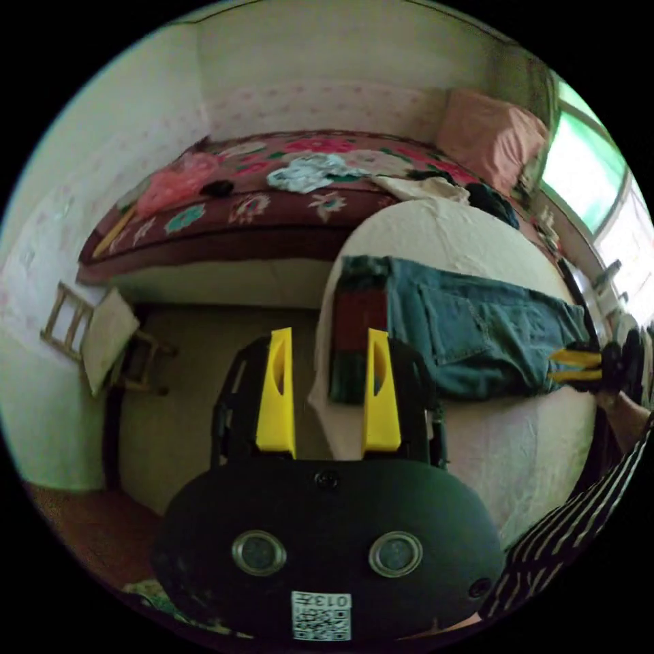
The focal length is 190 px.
straight-line distance the point at (462, 203) to the point at (333, 286) (mm) = 849
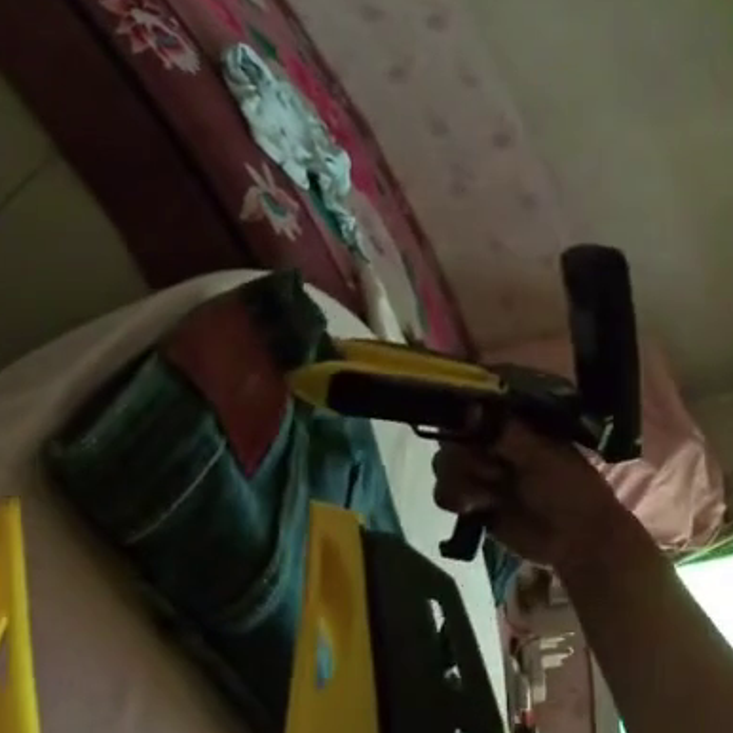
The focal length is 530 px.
straight-line distance the point at (549, 297) to the point at (348, 219) (mm) = 2414
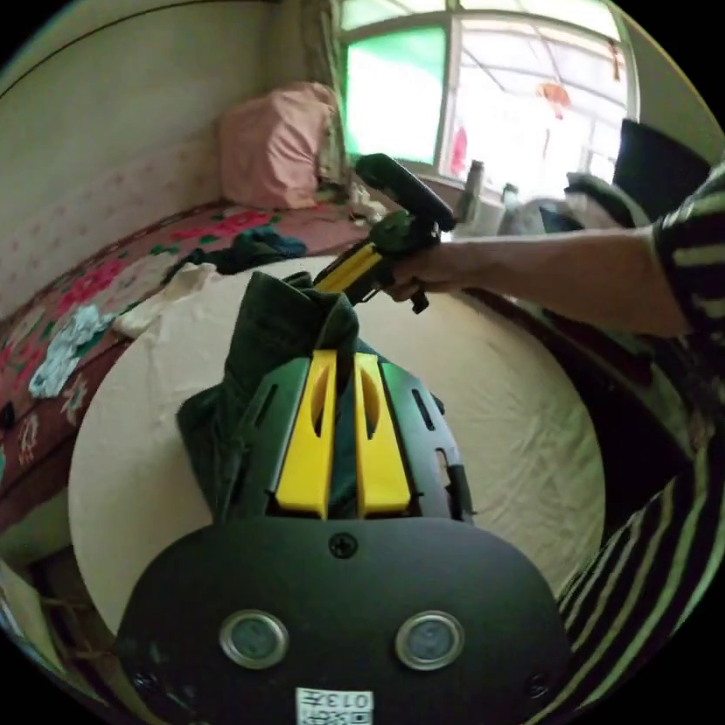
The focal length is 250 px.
straight-line distance the point at (523, 208) to the point at (186, 490) (mm) = 1583
